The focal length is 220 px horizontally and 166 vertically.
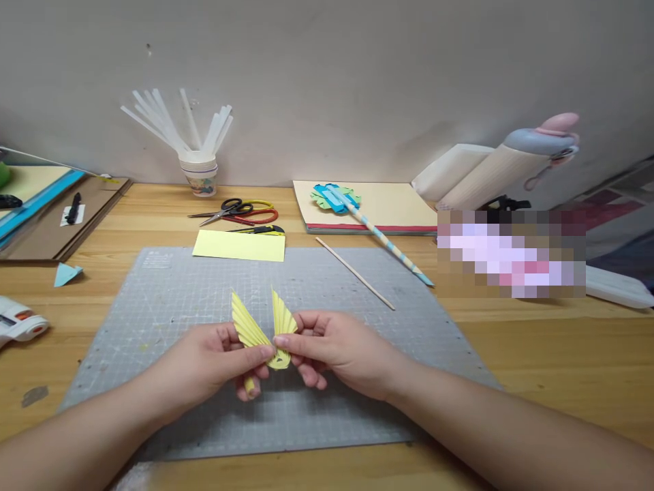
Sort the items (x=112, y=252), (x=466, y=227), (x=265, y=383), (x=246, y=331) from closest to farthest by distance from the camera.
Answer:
(x=246, y=331)
(x=265, y=383)
(x=112, y=252)
(x=466, y=227)

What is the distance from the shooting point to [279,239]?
14.24 inches

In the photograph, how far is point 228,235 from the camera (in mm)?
332

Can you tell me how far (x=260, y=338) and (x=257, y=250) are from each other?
18.3 cm

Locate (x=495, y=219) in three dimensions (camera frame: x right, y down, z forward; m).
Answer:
(0.364, -0.078, 0.627)

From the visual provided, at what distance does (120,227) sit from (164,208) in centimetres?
9.7

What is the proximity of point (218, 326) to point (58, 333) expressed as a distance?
0.204m

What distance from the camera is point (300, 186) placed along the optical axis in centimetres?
50.7

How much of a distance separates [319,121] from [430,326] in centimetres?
47.5

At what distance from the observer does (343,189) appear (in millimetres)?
491

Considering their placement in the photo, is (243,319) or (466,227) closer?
(243,319)

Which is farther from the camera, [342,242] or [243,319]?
[342,242]

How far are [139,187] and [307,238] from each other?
41.1cm

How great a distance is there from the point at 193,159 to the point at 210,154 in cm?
3.5

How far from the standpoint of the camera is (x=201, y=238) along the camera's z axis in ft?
1.035

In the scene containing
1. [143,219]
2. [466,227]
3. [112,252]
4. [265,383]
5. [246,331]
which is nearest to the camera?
[246,331]

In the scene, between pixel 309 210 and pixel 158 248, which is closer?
pixel 158 248

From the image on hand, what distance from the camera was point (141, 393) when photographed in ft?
0.410

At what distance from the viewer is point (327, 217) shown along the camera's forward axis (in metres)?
0.440

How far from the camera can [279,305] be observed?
0.220 metres

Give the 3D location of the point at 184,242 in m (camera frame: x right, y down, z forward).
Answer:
(-0.237, -0.007, 0.316)

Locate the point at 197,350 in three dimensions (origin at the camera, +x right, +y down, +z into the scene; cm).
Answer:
(-10.5, 11.7, 15.8)

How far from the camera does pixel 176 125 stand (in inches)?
12.88
